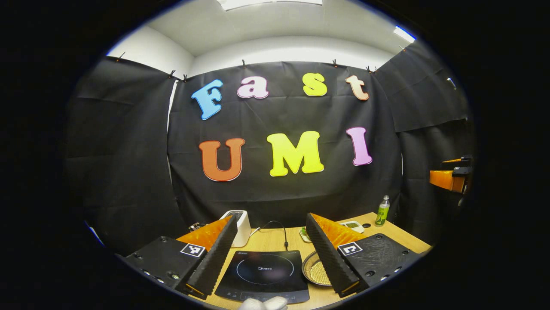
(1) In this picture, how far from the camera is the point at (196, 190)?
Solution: ~29.5 in
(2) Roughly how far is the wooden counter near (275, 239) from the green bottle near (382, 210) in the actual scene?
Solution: ~22.3 in
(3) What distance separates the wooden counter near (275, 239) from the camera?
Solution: ~22.8 in
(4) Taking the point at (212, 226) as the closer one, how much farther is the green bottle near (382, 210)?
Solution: ~14.3 in
